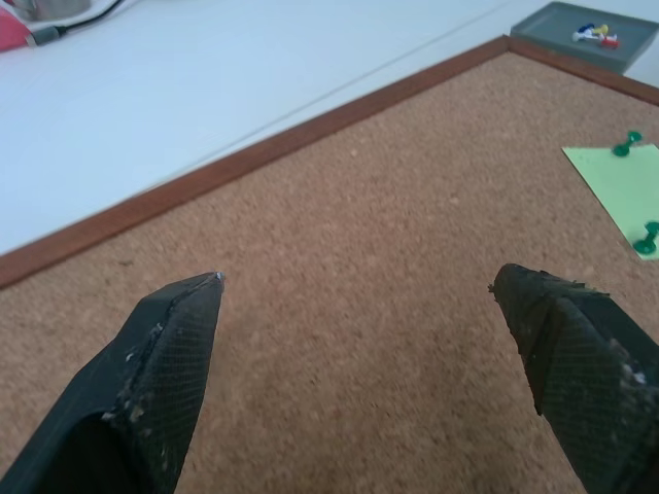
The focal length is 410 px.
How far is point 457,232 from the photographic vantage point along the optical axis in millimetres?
172

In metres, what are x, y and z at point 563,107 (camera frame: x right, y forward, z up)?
(0.139, 0.239, 0.085)

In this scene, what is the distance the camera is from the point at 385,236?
171mm

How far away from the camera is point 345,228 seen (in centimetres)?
17.4

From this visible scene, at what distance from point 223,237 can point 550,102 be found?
210 millimetres

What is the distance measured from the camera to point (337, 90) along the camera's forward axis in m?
0.277

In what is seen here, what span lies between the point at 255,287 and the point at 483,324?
0.084m

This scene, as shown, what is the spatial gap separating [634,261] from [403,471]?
126 mm

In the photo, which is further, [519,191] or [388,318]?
[519,191]

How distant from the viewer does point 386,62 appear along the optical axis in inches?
12.01

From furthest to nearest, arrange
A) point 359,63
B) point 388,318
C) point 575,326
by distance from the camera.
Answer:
point 359,63 > point 388,318 > point 575,326

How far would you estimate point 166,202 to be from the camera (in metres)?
0.185

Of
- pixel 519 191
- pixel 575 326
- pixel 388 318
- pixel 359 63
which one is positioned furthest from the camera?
pixel 359 63

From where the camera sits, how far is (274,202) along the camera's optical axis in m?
0.185

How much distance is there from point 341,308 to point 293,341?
0.069 ft

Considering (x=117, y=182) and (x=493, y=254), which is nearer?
(x=493, y=254)

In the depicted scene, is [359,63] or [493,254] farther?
[359,63]

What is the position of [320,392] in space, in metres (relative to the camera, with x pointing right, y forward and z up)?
(-0.003, 0.127, -0.045)

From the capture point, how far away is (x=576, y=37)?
31.5cm

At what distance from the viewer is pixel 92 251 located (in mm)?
167

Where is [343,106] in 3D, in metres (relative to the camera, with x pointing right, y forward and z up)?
(0.008, 0.237, 0.084)

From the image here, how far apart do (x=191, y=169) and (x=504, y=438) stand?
190 millimetres

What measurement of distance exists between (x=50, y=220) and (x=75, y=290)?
6.3cm
